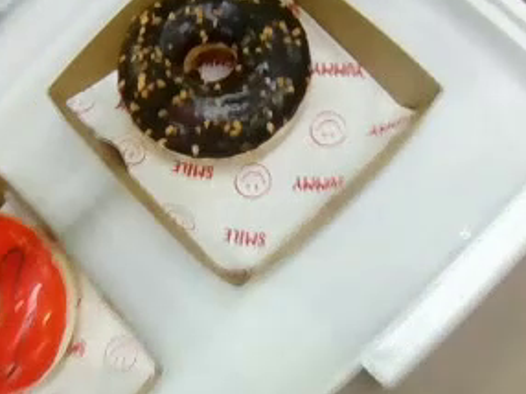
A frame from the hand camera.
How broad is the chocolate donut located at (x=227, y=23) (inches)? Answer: 3.4
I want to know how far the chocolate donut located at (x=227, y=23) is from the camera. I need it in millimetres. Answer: 293
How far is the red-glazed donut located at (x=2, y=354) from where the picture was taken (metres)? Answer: 0.305
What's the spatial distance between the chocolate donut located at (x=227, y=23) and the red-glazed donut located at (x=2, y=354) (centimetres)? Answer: 18.7
